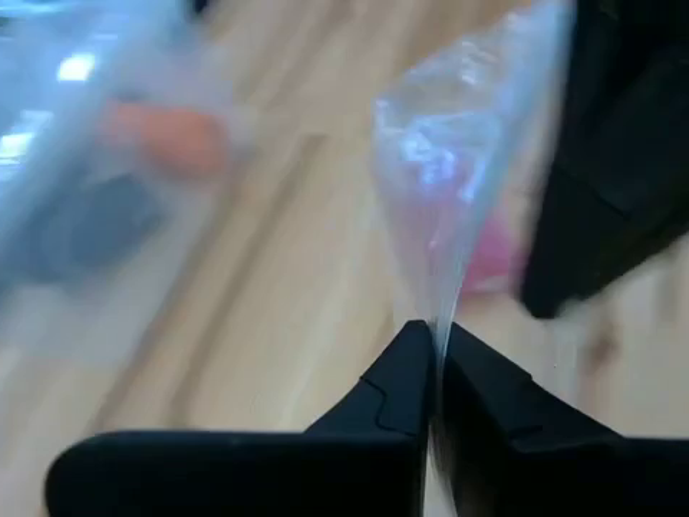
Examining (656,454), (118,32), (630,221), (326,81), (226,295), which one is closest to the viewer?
(656,454)

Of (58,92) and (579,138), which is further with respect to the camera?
(58,92)

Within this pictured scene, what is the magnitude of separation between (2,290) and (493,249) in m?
0.337

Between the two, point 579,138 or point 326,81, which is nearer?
point 579,138

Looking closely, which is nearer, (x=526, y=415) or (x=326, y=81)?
(x=526, y=415)

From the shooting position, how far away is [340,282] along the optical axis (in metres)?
0.327

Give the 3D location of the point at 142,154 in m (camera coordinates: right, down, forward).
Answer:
(-0.160, -0.083, 0.381)

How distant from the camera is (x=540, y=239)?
0.115 meters

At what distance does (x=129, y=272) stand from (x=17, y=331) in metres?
0.089

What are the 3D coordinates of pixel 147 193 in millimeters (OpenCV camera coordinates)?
(-154, -51, 374)

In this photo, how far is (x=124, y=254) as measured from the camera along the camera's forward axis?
14.82 inches

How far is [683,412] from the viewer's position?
242 millimetres

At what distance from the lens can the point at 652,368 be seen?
25.5cm

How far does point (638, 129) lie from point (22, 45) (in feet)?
1.022

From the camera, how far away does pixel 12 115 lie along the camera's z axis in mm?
239

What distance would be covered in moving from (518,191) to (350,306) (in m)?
0.146

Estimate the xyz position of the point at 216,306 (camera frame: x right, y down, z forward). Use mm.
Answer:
(-92, 35, 340)

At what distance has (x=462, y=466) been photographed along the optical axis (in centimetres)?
7.7

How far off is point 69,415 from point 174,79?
0.806ft

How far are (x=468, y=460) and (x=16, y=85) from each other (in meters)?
0.289

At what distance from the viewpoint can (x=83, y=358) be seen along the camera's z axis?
0.342 metres

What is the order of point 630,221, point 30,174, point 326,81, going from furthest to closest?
1. point 326,81
2. point 30,174
3. point 630,221

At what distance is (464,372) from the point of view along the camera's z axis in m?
0.076
